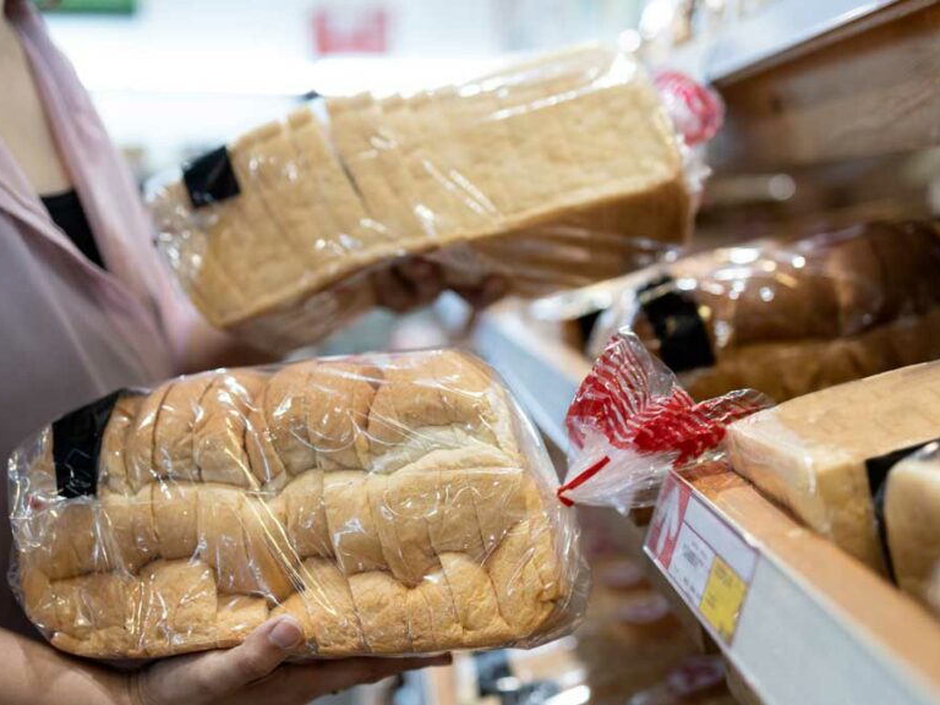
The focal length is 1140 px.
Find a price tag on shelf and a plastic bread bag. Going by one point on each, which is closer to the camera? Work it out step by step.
Price tag on shelf: pixel (701, 556), depth ≈ 50.0 cm
Plastic bread bag: pixel (295, 512), depth ≈ 59.9 cm
Comparison: 50.0 < 59.9
Closer: price tag on shelf
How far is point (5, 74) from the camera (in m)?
0.822
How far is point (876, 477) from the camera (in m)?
0.463
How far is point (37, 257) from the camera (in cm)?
75.6
